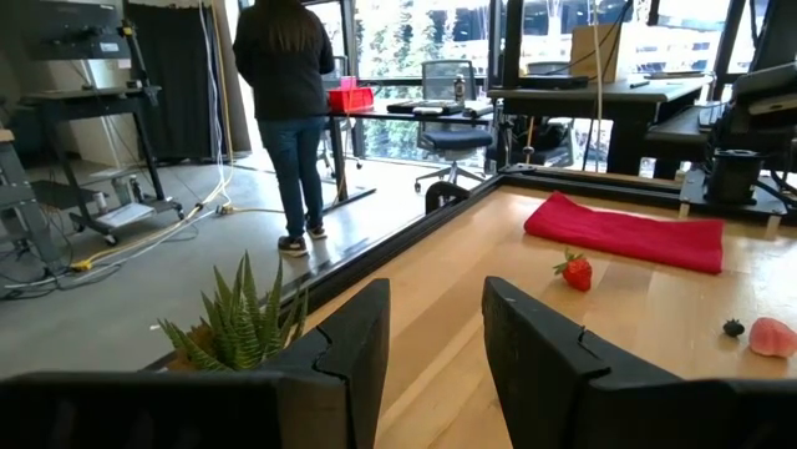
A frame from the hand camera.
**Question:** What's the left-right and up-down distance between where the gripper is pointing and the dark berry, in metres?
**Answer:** right 0.298 metres / down 0.158 metres

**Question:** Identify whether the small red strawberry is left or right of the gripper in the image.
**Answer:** right

